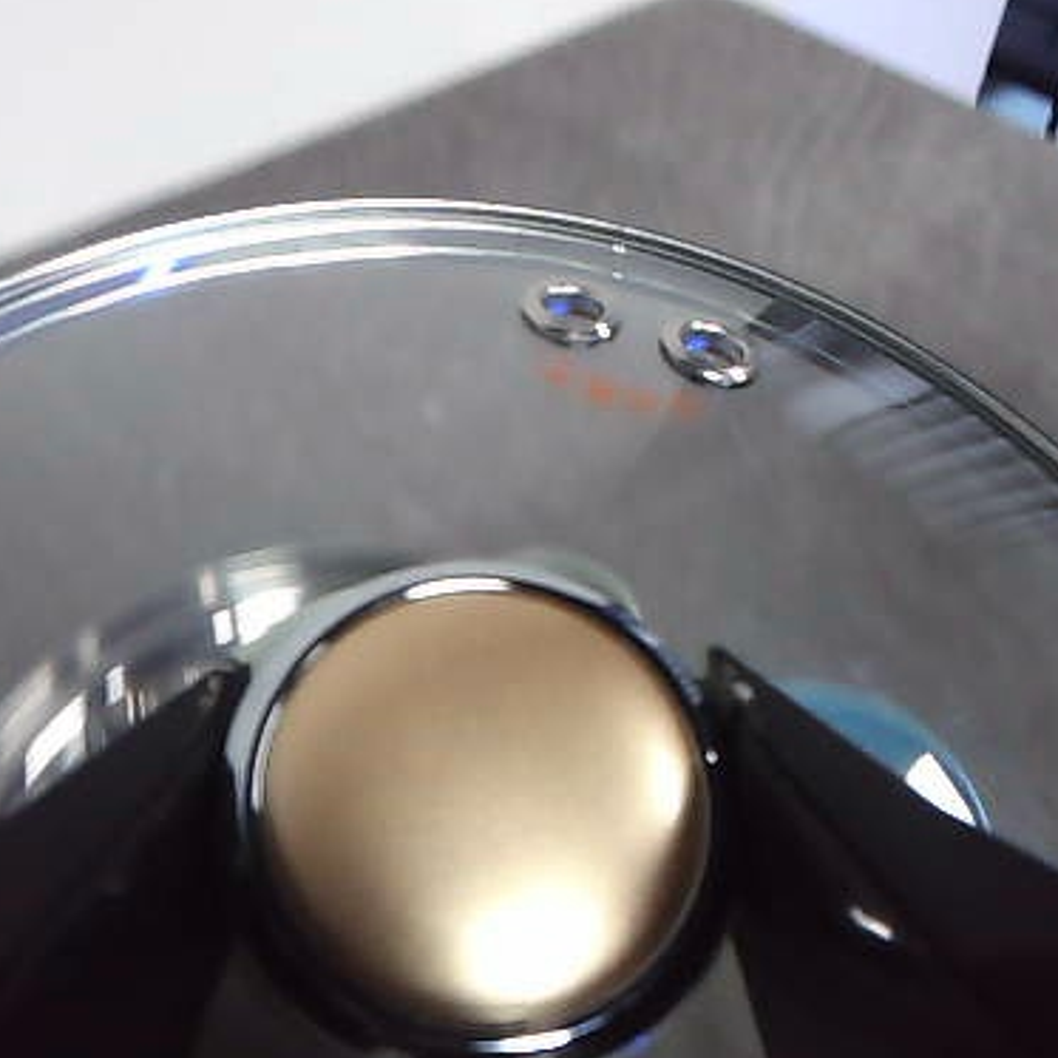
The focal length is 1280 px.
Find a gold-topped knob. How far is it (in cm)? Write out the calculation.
Location: (483, 787)
Edges: (483, 582), (483, 1031)
Size in the image = 1031 - 582 = 449 px
True size: about 3.6 cm
Depth = focal length * true size / size in the image = 1280 * 3.6 / 449 = 10.3 cm
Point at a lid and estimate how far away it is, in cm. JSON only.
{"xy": [174, 435], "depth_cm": 18.8}
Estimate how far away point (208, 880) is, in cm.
10.9
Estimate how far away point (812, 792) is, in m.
0.098
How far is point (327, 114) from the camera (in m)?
0.952
